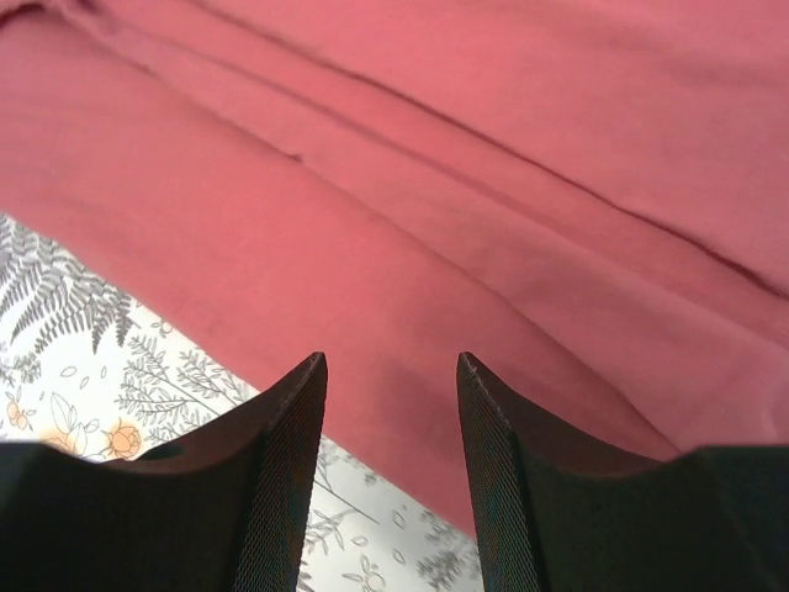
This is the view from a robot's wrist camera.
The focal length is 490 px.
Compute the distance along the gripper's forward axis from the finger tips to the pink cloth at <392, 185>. 92 mm
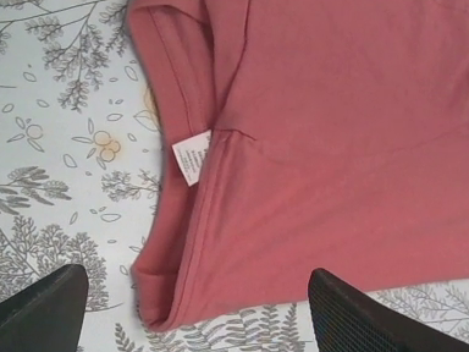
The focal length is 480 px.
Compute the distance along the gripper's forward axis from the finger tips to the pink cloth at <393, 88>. 207 mm
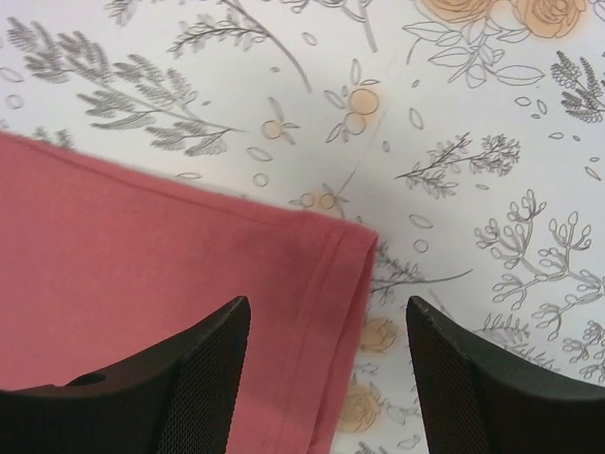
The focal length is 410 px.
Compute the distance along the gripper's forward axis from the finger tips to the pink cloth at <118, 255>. 40 mm
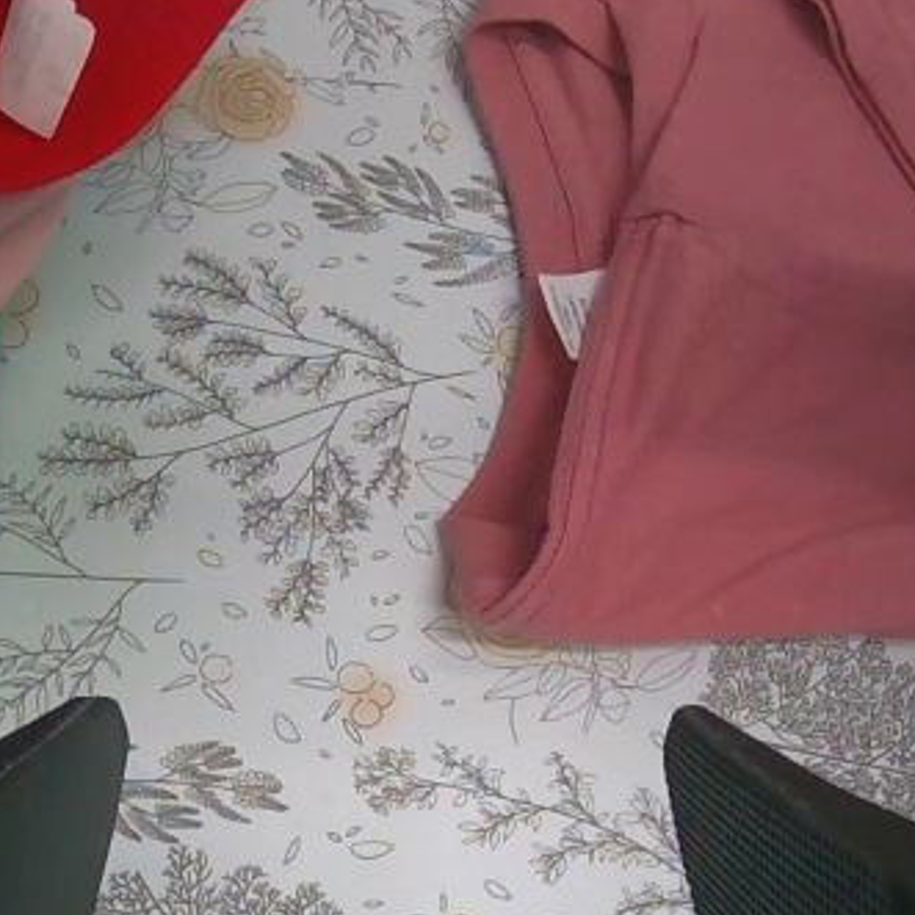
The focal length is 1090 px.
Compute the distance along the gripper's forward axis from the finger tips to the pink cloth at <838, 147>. 236 mm
